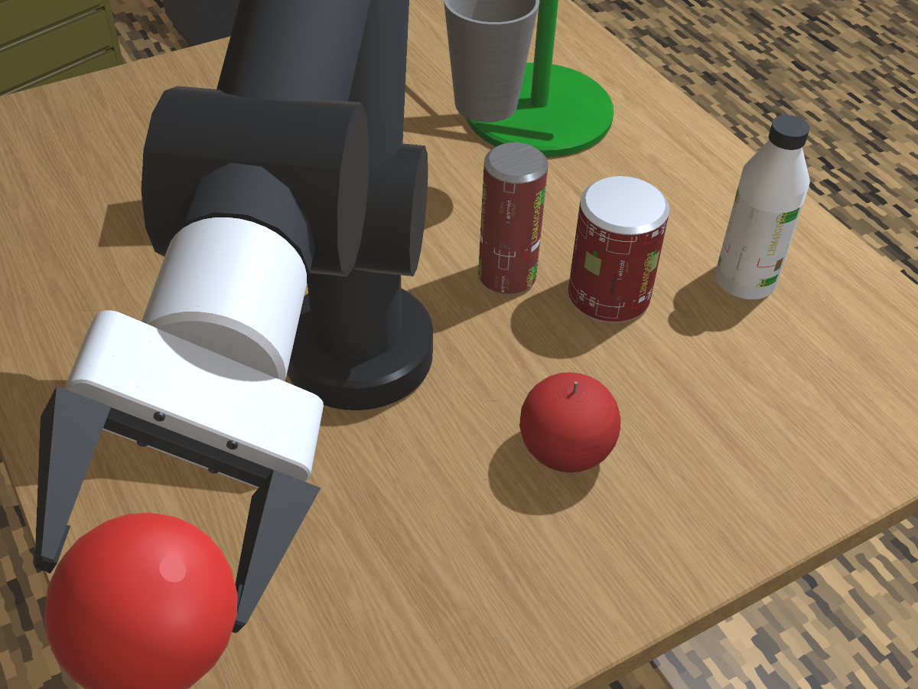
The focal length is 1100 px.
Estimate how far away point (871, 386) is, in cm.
92.7
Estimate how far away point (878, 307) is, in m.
0.992
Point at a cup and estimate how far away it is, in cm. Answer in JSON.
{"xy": [489, 54], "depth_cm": 93.4}
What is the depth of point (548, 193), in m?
1.091
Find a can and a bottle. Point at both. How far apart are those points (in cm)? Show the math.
Can: at (617, 248), depth ≈ 90.3 cm
Bottle: at (765, 212), depth ≈ 92.3 cm
Gap in the image plane ≈ 13.1 cm
Depth gap = 92.3 - 90.3 = 2.0 cm
Straight-line distance = √(gap in the image plane² + depth gap²) = √(13.1² + 2.0²) = 13.3 cm
